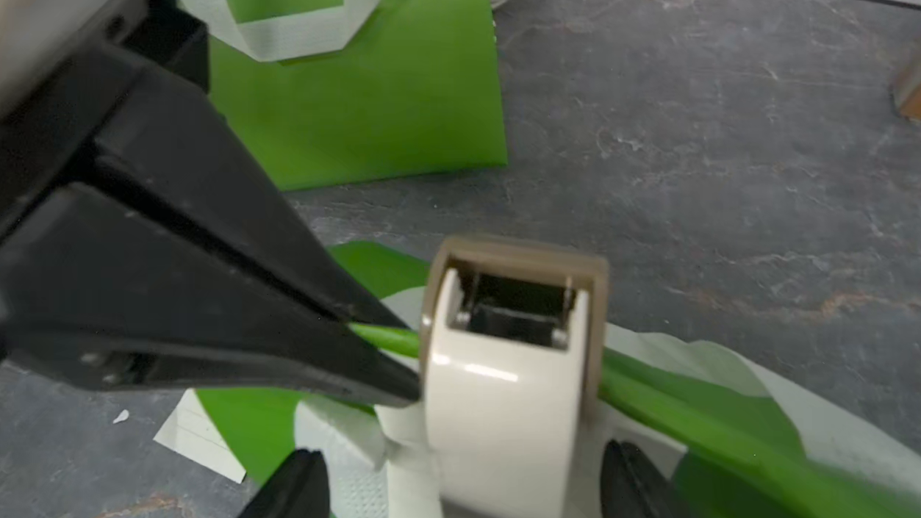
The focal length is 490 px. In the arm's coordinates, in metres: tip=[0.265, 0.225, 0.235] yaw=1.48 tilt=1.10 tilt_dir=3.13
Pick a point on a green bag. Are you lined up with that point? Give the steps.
Green bag: at (386, 108)
Where the gripper would land if it went straight down: (466, 468)
Error right in the image ≈ -0.076 m
Error up in the image ≈ 0.230 m
Image right, in the arm's axes = (cos(yaw), sin(yaw)) = (cos(1.48), sin(1.48)) = (0.091, 0.996)
Image up, in the arm's axes = (-sin(yaw), cos(yaw)) = (-0.996, 0.091)
Move = error right × image right + error up × image up = -0.076 × (0.091, 0.996) + 0.230 × (-0.996, 0.091) = (-0.236, -0.055) m
Target = tip + move = (0.265, 0.225) + (-0.236, -0.055) = (0.029, 0.170) m
Length of the move = √((-0.236)² + (-0.055)²) = 0.242 m
Lined up (within 0.02 m)? 0.242 ≥ 0.02, so no
